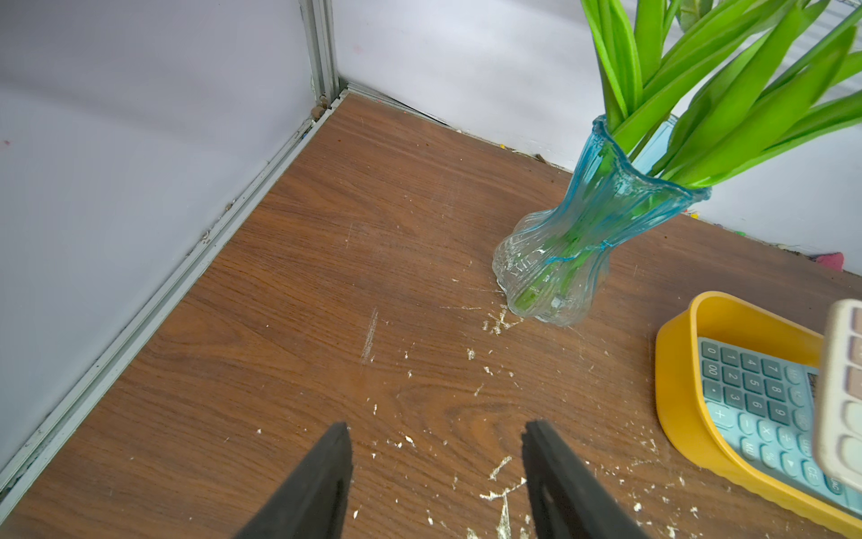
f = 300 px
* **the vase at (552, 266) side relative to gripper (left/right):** right
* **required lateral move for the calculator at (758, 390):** right
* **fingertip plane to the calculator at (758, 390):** 16.4 centimeters
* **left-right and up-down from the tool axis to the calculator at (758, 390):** 34.2 centimeters to the right and 16.3 centimeters down
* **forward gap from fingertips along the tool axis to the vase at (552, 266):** 18.5 centimeters
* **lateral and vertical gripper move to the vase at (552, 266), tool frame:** 10.9 centimeters to the right and 3.8 centimeters down
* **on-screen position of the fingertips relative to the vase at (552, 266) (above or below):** below
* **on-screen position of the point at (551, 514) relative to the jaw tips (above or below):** below
